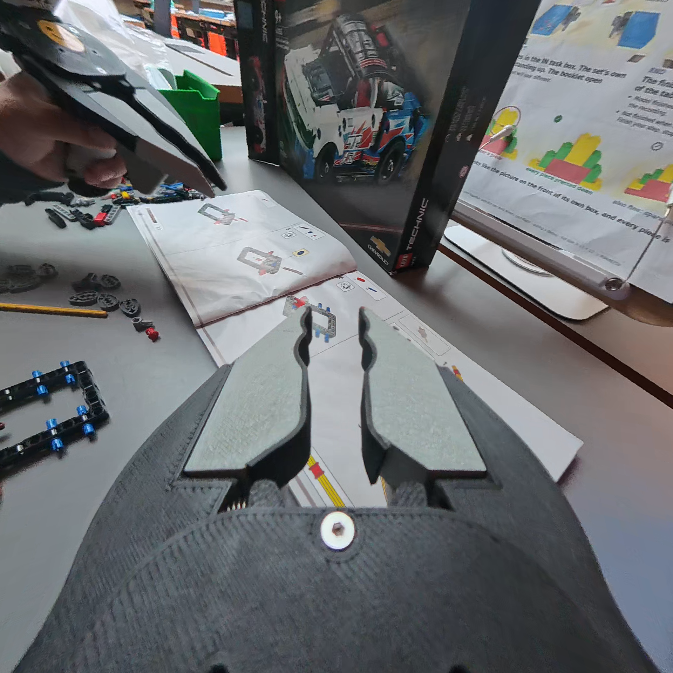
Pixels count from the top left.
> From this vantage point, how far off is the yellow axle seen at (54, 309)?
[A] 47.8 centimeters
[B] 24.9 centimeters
B
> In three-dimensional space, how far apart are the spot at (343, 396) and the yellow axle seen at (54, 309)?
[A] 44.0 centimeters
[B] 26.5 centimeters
B
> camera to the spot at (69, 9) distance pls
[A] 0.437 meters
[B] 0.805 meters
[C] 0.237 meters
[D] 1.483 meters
A
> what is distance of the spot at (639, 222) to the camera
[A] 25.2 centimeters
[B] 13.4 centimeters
A
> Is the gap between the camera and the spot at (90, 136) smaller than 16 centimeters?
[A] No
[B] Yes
A
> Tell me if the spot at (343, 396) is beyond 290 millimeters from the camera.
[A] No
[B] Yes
A
